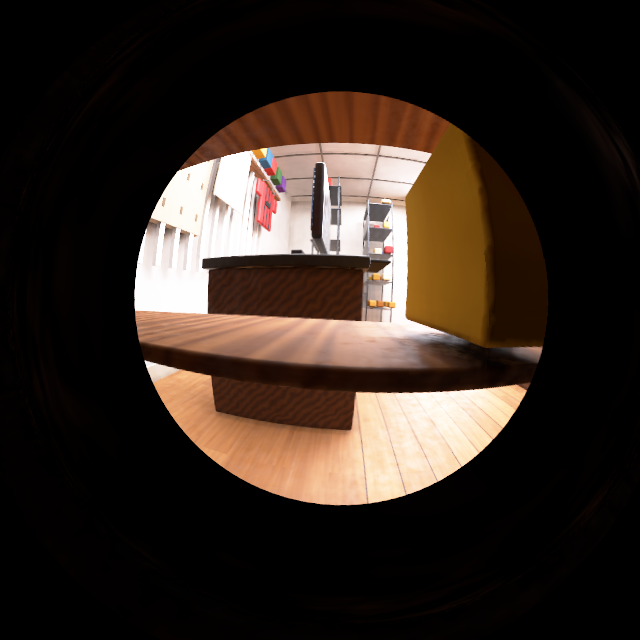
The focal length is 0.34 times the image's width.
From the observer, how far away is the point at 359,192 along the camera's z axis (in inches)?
159.92

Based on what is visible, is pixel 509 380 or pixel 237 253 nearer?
pixel 509 380

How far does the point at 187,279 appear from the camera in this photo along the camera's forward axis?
61.73 inches

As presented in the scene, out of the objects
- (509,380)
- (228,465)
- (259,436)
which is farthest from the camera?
(259,436)

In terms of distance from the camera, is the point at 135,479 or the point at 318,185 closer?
the point at 135,479

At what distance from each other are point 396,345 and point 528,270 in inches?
6.33

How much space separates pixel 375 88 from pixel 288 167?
4.195 metres

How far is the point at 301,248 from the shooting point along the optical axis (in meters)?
4.796

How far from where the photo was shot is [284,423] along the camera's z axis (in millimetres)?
926

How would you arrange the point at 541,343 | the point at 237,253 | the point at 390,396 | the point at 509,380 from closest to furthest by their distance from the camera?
the point at 541,343
the point at 509,380
the point at 390,396
the point at 237,253

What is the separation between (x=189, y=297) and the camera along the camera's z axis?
1.619 meters

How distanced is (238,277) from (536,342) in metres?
0.954

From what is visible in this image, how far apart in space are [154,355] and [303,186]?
15.417 ft

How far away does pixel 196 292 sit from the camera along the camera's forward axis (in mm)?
1715

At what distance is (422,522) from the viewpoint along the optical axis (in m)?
0.013

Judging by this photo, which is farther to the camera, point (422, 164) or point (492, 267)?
point (422, 164)

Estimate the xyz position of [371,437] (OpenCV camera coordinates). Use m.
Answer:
(0.230, 0.524, 0.843)

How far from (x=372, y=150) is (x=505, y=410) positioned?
11.744ft

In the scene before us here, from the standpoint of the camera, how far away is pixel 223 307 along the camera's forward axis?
89.8 cm

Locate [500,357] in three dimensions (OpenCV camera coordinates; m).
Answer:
(0.191, 0.040, 0.169)

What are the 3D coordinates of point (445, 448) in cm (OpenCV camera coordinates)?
(53.8, 55.1, 69.9)

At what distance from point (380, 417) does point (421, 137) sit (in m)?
1.170

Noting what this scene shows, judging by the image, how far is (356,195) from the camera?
166.29 inches
